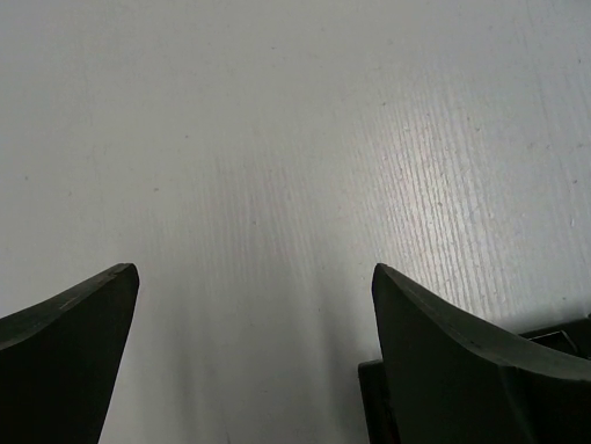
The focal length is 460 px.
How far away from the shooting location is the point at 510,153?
0.276 m

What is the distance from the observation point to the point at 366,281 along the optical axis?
10.96 inches

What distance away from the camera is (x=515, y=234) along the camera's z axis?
0.270 m

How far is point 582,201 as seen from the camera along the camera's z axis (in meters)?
0.267

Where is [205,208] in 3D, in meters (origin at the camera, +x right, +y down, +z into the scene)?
(-0.059, -0.009, 0.297)

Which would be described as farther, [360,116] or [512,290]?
[360,116]

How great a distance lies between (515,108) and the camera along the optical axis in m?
0.278

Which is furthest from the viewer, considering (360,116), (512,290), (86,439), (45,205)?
(45,205)

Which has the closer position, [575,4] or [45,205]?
[575,4]

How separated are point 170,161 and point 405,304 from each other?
0.227 meters

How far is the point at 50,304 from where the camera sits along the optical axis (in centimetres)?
10.2

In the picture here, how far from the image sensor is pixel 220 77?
12.07 inches

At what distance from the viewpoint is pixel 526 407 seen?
0.207 feet

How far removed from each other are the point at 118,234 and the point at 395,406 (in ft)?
0.772

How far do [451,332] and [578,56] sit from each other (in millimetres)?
259

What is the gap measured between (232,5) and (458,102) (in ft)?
0.541

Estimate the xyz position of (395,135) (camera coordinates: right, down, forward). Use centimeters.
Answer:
(6.2, -5.4, 28.6)

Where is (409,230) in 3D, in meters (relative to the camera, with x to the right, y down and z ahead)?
(0.069, 0.005, 0.278)

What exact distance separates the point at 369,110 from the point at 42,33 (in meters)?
0.251

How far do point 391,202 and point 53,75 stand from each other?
10.20 inches

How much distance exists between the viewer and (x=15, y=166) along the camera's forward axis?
0.322m

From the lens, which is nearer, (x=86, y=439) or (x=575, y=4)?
(x=86, y=439)

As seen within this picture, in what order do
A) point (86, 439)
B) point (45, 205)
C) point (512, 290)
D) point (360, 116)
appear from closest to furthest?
1. point (86, 439)
2. point (512, 290)
3. point (360, 116)
4. point (45, 205)
